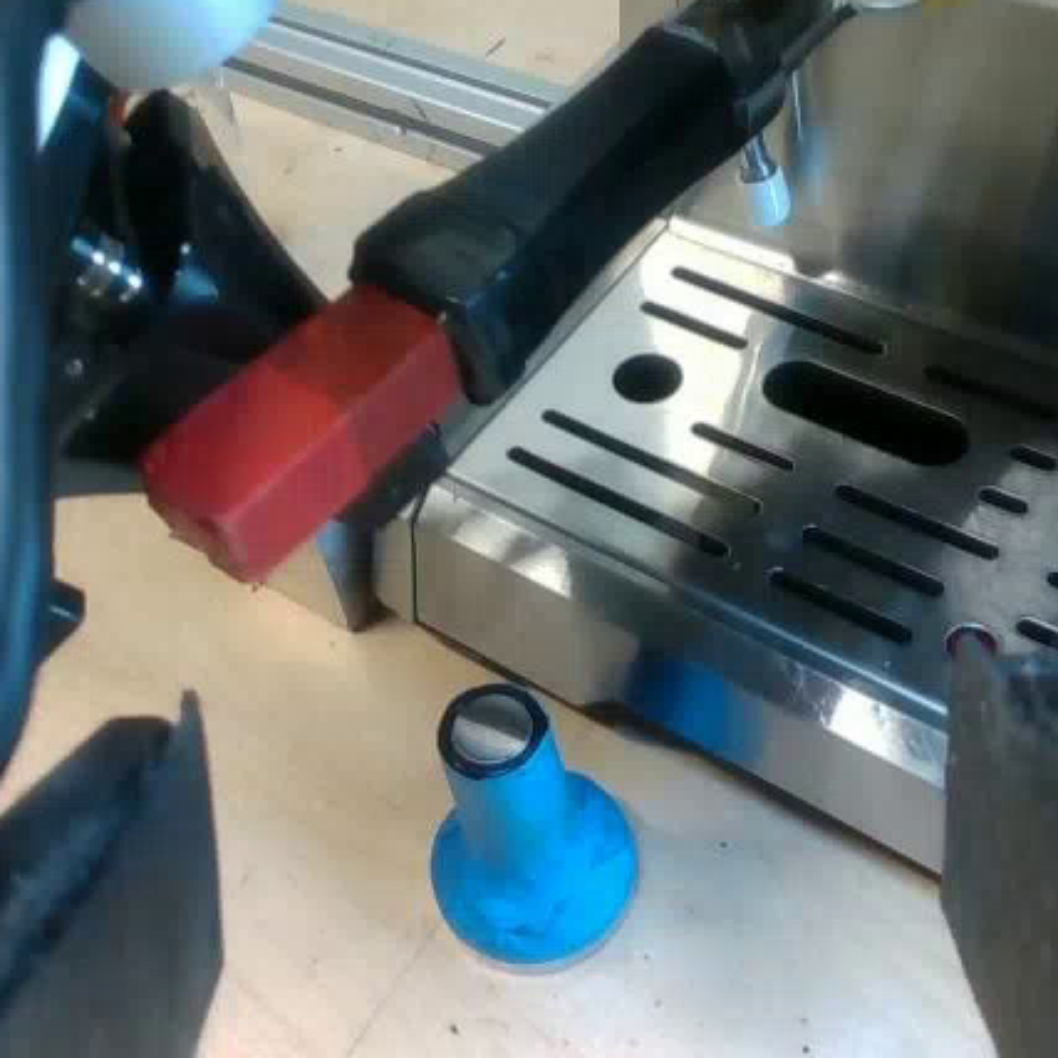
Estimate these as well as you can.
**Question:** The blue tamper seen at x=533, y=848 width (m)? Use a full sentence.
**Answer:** A grasp on the blue tamper seen at x=533, y=848 requires a jaw opening of about 0.045 meters.

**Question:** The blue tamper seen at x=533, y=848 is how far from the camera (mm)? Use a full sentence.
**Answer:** Looking through the camera, the blue tamper seen at x=533, y=848 is about 340 millimeters away.

